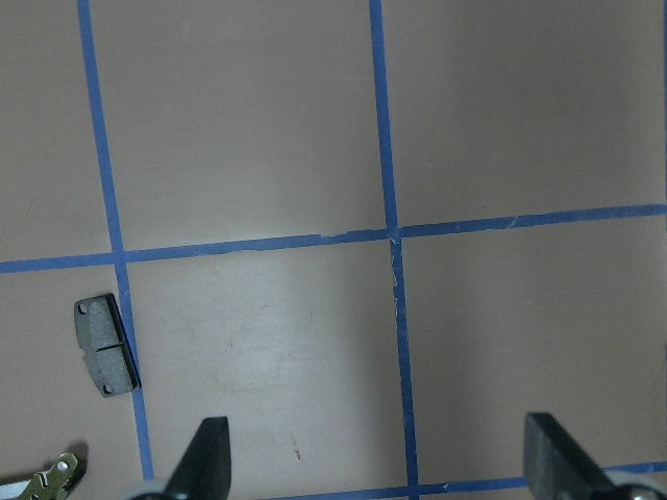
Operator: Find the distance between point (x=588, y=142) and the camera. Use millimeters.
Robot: 411 millimeters
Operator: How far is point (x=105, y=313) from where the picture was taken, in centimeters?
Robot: 42.9 centimeters
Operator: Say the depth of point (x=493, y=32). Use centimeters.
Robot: 39.6 centimeters
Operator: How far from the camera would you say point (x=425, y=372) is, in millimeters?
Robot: 449 millimeters
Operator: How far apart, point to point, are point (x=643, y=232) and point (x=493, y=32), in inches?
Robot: 8.5 inches
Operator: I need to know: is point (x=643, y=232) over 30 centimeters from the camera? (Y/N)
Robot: Y
